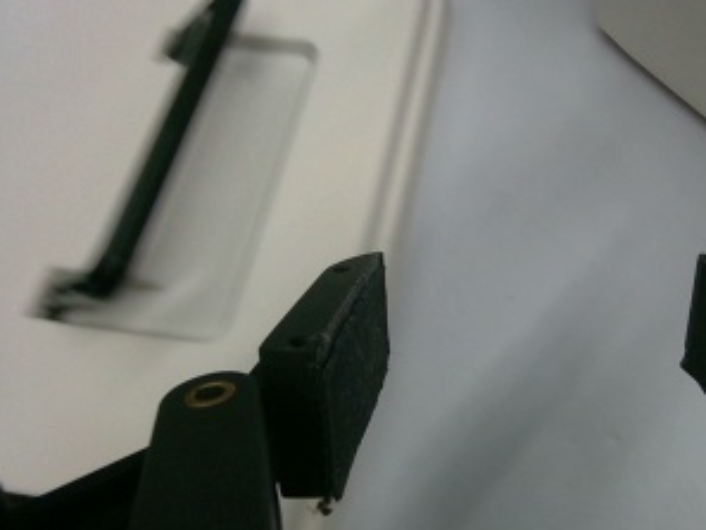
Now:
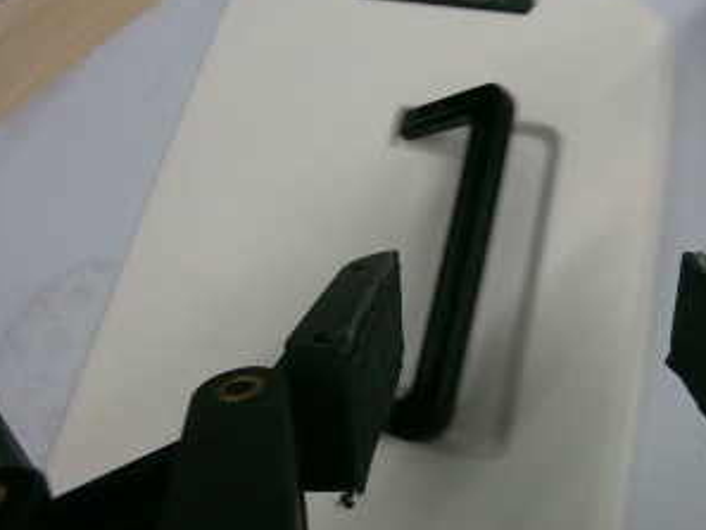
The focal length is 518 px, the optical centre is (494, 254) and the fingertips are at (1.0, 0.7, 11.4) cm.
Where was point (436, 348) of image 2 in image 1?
[126, 240]
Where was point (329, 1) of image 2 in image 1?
out of view
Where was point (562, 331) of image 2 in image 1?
[294, 245]
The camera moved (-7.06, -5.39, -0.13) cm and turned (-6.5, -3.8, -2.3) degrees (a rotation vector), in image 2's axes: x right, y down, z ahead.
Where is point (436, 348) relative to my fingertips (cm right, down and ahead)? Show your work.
In image 1: (126, 240)
Lens distortion: small
Without the rotation = (126, 240) rotated by (6.5, 3.8, 2.3) degrees = (174, 169)
Parallax in x = 174 − 436 = -262 px
Pixels from centre = 174 − 494 = -320 px
Depth = (focal length × move right − pixels from centre × move ahead) ÷ parallax = (518 × (-7.06) − (-320) × (-0.13)) ÷ (-262) = (-3657.08 − 41.6) ÷ (-262) = -3698.68 ÷ (-262) = 14.1 cm
Right of the camera = (x − centre x) × depth ÷ focal length = (436 − 494) × 14.1 ÷ 518 = -1.6 cm
Down from the camera = (y − centre y) × depth ÷ focal length = (348 − 254) × 14.1 ÷ 518 = 2.6 cm
From the fingertips = (right, down, depth) − fingertips = (-1.6, 2.6, 14.1) − (1.0, 0.7, 11.4) = (-2.6, 1.9, 2.7) cm
Is that point where the fingertips would close? no
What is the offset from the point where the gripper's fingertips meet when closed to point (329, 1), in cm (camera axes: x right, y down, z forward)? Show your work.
In image 1: out of view, so can't triangulate
Depth ≈ 19.7 cm
Right of the camera = (x − centre x) × depth ÷ focal length = (329 − 494) × 19.7 ÷ 518 = -6.3 cm
Down from the camera = (y − centre y) × depth ÷ focal length = (1 − 254) × 19.7 ÷ 518 = -9.6 cm
From the fingertips = (right, down, depth) − fingertips = (-6.3, -9.6, 19.7) − (1.0, 0.7, 11.4) = (-7.3, -10.3, 8.3) cm
Is that point where the fingertips would close? no
